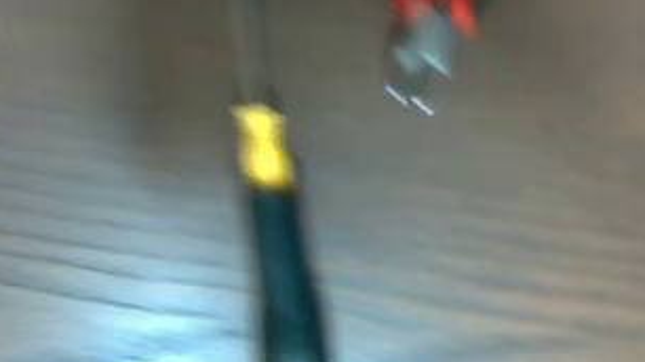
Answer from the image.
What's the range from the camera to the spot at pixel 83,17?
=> Approximately 21.1 cm
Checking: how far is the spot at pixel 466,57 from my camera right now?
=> Approximately 22.2 cm
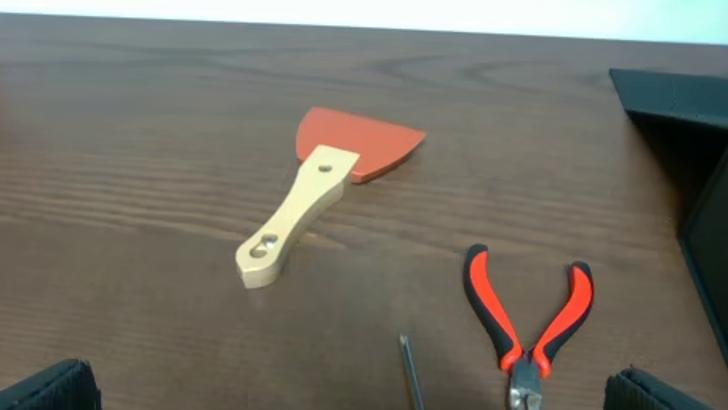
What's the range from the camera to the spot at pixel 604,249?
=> Approximately 33.0 cm
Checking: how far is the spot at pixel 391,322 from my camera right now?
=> Approximately 28.6 cm
